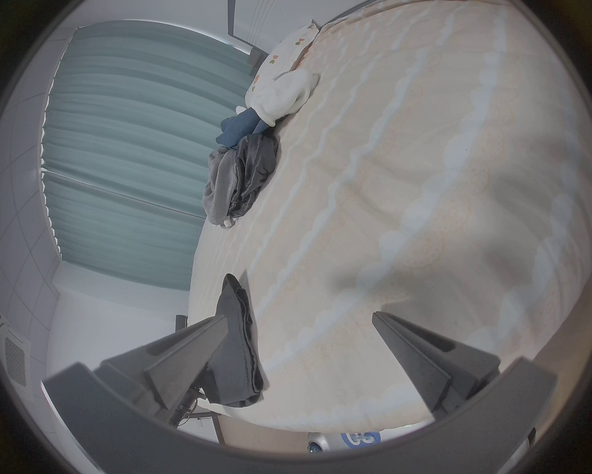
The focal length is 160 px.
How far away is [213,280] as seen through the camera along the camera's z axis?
506mm

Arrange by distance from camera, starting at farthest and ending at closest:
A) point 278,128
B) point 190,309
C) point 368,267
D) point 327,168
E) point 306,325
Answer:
1. point 190,309
2. point 278,128
3. point 327,168
4. point 306,325
5. point 368,267

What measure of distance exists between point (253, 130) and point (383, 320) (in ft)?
1.273

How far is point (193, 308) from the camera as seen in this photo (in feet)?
2.895

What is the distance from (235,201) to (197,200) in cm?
159.4

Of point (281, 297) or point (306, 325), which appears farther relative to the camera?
point (281, 297)

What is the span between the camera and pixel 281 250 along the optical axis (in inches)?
8.26

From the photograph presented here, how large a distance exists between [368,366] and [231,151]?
1.522 ft

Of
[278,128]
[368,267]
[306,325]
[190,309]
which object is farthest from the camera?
[190,309]

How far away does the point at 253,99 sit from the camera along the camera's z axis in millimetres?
267

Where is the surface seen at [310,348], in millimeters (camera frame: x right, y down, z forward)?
(13, 103, 130)

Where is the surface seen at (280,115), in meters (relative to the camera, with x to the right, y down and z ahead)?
(-0.031, -0.253, 0.283)

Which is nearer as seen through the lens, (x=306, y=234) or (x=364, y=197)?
(x=364, y=197)

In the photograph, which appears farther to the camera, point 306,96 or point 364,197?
point 306,96

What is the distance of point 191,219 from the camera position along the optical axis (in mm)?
1707

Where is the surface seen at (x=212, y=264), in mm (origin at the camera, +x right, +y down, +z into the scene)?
(-317, 104, 569)

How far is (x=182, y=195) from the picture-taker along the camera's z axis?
58.59 inches

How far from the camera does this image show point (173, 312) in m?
2.053

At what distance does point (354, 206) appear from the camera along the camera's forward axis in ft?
0.431

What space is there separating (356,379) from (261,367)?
0.494 feet

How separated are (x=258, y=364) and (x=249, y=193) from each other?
1.006 ft

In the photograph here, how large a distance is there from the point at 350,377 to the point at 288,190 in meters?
0.227

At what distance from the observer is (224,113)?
3.756 feet
